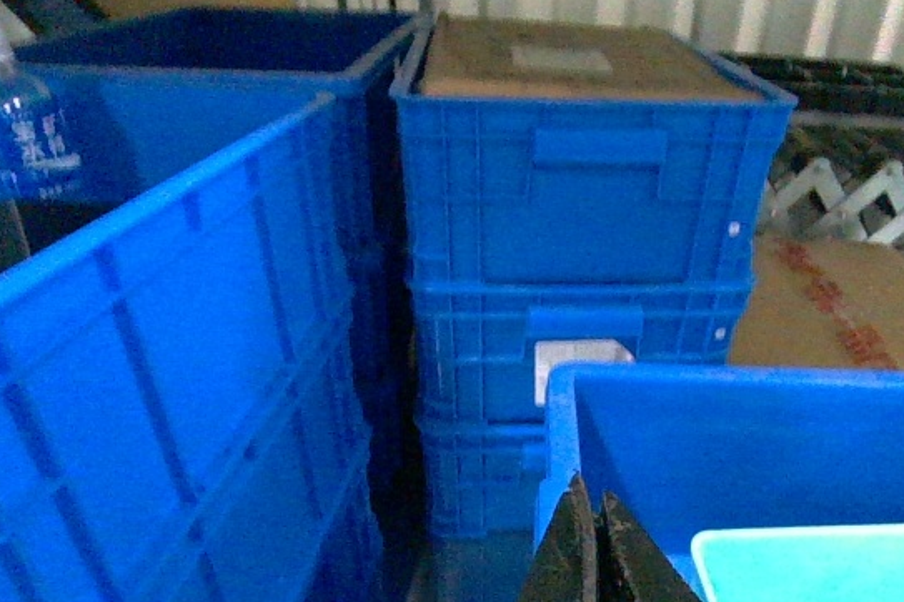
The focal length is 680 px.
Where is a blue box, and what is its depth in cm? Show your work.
Position in the image: (530, 190)
Endpoints: (403, 156), (764, 181)
Size in the image = sqrt((764 - 403)^2 + (181 - 156)^2) = 362 px
True size: about 29.7 cm
Depth = focal length * true size / size in the image = 680 * 29.7 / 362 = 55.8 cm
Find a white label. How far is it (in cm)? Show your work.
Position in the image: (530, 57)
Endpoints: (513, 56), (607, 62)
Size in the image = sqrt((607 - 513)^2 + (62 - 56)^2) = 94 px
True size: about 9.3 cm
Depth = focal length * true size / size in the image = 680 * 9.3 / 94 = 67.3 cm
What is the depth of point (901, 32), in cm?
143.8
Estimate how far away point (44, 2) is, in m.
0.850
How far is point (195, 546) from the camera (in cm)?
34.9
